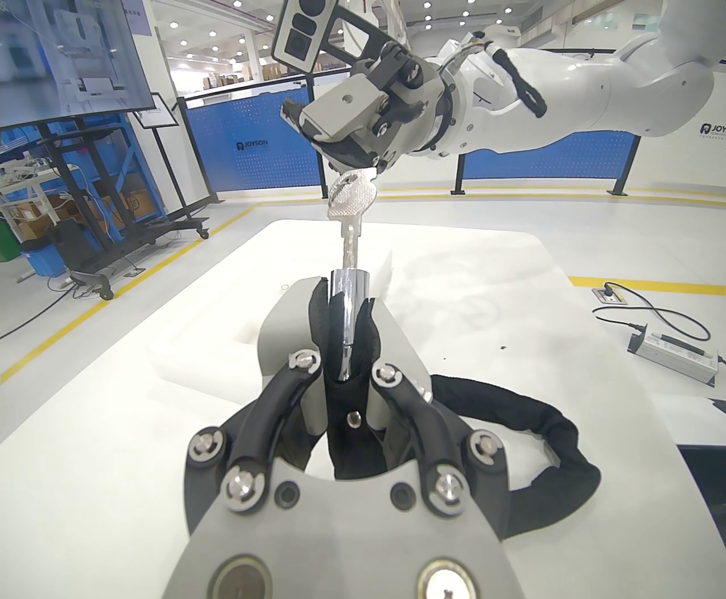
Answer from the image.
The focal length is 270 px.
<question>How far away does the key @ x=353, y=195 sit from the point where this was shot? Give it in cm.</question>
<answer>12.3 cm.</answer>
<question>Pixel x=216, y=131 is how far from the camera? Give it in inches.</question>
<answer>118.4 in.</answer>
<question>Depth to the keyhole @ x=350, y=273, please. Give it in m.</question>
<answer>0.120 m.</answer>
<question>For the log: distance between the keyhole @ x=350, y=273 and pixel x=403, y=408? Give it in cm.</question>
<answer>6.3 cm.</answer>
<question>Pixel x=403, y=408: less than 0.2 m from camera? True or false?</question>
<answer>True.</answer>
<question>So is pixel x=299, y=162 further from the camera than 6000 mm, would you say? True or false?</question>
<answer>False.</answer>
